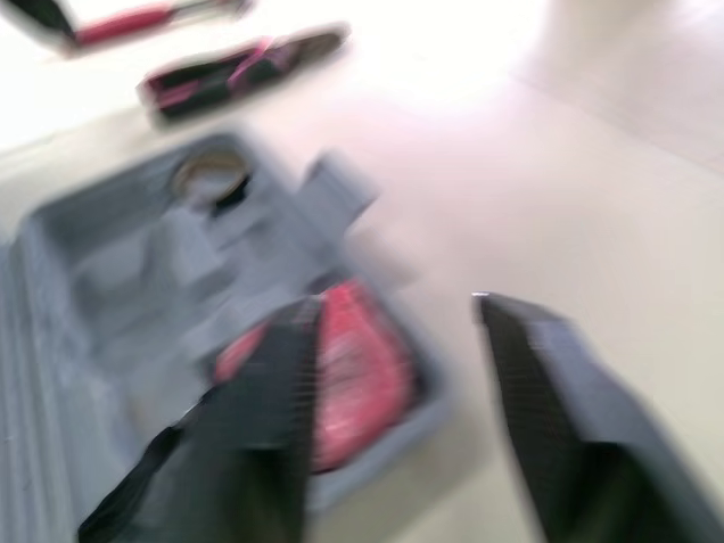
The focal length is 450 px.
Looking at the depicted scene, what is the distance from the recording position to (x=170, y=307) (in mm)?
189

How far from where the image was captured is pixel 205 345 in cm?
16.9

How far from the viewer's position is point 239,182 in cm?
22.9

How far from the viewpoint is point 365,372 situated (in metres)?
0.14

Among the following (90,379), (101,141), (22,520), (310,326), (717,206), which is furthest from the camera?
(101,141)

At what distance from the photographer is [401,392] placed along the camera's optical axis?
139mm

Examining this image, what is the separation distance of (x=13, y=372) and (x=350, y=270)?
132mm

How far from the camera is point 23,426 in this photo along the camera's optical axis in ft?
0.49

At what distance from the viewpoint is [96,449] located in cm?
14.8

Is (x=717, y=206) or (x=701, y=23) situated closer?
(x=717, y=206)

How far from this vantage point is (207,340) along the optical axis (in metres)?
0.17

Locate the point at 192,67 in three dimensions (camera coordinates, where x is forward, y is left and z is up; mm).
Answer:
(321, 123, 148)

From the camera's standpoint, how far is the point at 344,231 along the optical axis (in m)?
0.18

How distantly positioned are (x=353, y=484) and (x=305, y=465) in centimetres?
7.0

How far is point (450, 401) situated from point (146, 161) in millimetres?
197

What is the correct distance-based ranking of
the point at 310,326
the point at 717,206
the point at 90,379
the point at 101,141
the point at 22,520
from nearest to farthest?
the point at 310,326 < the point at 22,520 < the point at 90,379 < the point at 717,206 < the point at 101,141

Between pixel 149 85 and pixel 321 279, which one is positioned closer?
pixel 321 279

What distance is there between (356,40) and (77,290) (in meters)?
0.27

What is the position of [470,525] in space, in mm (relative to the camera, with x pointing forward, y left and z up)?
(127, -31, -74)

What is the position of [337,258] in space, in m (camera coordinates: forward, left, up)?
(0.182, 0.010, 0.005)

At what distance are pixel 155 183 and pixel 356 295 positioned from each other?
0.463 ft

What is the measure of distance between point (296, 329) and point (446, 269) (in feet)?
0.41

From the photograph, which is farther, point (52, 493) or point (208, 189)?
point (208, 189)
